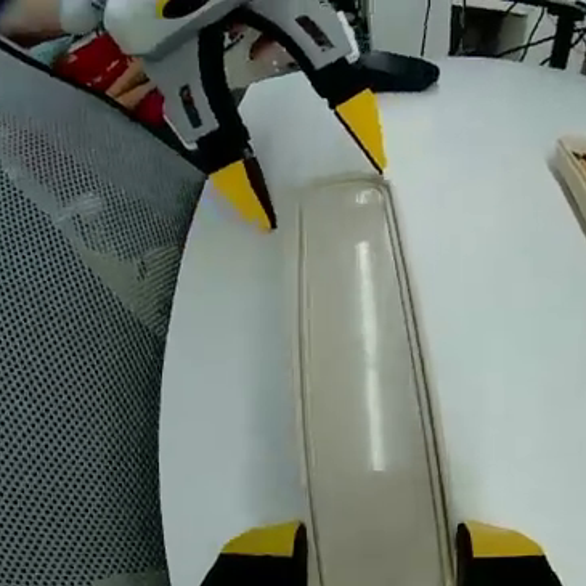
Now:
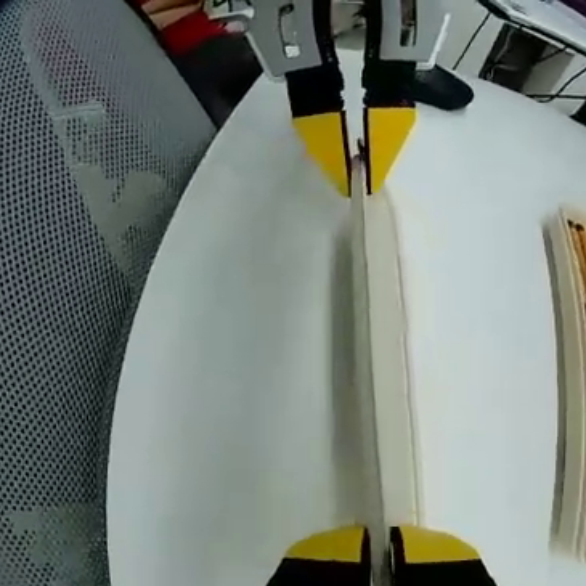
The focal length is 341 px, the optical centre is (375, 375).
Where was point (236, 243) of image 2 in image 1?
[251, 269]
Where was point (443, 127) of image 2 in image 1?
[420, 108]
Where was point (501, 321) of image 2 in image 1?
[539, 269]
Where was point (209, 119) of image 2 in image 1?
[198, 171]
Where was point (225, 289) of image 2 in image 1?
[250, 314]
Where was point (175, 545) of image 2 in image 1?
hidden
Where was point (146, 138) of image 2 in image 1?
[141, 202]
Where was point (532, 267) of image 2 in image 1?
[553, 208]
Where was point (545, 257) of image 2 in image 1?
[563, 196]
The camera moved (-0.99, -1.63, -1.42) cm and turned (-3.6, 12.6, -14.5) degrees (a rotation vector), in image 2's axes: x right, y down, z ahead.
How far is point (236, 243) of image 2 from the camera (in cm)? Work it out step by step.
Same point in image 1: (251, 269)
Lens distortion: too large to triangulate
Estimated depth ≈ 16.7 cm
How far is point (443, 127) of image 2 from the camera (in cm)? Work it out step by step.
Same point in image 1: (420, 108)
Lens distortion: too large to triangulate
Estimated depth ≈ 22.7 cm
